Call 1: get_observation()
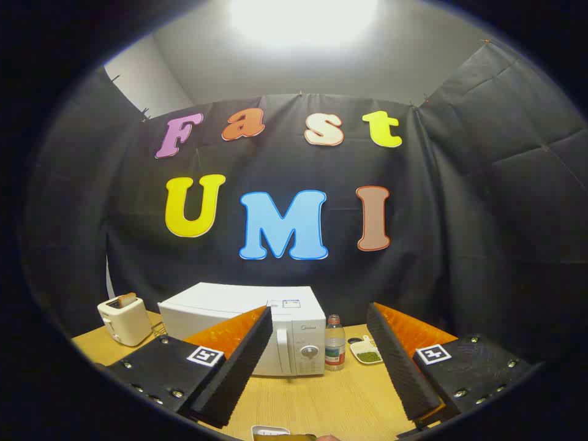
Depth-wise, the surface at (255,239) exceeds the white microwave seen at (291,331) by 40 cm.
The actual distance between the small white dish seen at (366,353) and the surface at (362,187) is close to 70 cm.
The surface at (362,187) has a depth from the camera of 77 cm.
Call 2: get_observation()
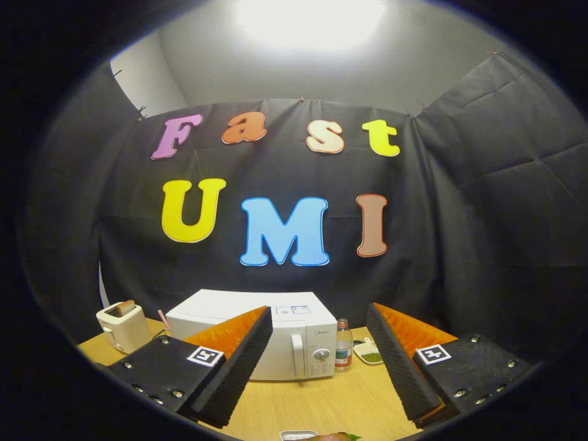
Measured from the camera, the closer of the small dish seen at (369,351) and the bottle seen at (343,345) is the bottle.
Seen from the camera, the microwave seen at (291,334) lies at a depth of 35 cm.
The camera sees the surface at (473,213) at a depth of 51 cm.
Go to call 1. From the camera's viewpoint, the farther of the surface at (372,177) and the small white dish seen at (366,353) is the surface at (372,177).
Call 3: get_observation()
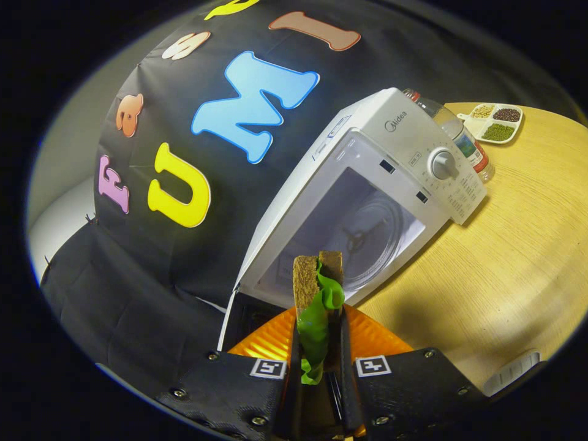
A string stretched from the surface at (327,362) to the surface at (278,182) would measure 55 cm.
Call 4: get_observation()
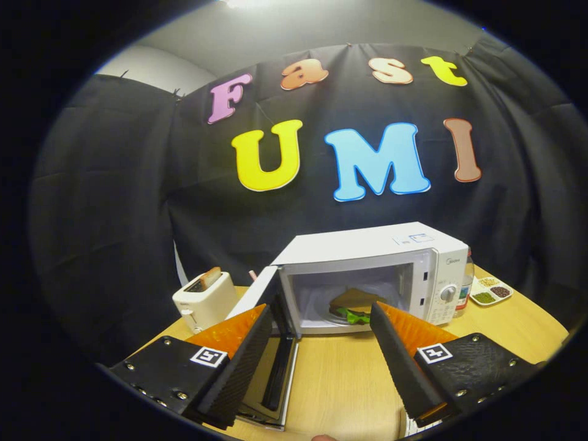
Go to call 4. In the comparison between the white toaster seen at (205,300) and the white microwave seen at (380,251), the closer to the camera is the white microwave.
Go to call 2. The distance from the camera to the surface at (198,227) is 75 cm.
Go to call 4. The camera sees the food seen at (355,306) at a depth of 40 cm.
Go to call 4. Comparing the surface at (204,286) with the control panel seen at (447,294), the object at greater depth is the surface at (204,286).
